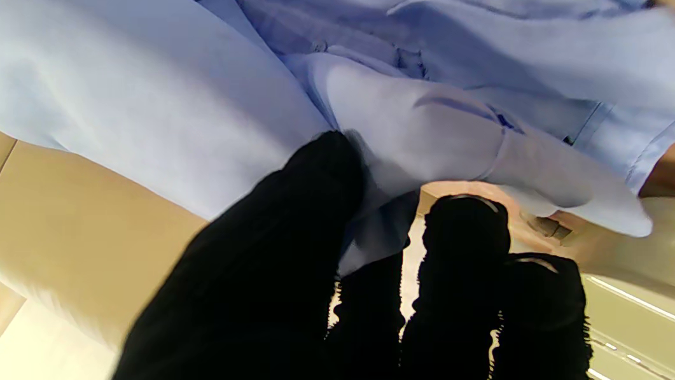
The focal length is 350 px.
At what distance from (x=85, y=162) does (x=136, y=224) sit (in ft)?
0.422

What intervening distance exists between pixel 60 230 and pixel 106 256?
0.081 metres

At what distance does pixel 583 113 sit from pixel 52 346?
579 mm

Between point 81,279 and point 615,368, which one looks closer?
point 615,368

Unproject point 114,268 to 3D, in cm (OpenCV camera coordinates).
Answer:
(-28.2, 9.9, 43.1)

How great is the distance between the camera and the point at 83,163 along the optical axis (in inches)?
19.10

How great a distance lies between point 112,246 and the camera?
441 millimetres

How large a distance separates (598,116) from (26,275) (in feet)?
1.990

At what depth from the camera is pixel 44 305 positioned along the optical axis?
0.427 meters

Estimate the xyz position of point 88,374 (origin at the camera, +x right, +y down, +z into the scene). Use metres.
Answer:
(-0.306, 0.227, 0.408)

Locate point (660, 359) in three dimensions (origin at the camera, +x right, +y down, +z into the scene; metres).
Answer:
(0.258, 0.136, 0.267)

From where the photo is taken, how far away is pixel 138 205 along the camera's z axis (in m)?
0.458

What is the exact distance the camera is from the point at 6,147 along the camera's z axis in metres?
0.505

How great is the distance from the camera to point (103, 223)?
1.485 ft

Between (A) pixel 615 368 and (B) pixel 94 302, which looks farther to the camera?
(B) pixel 94 302

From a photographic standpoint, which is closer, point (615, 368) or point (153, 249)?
point (615, 368)

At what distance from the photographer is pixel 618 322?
283 millimetres

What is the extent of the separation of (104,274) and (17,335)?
0.452 ft

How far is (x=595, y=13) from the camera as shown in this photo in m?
0.120

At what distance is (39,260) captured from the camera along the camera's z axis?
44.2 centimetres

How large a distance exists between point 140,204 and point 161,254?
0.078m
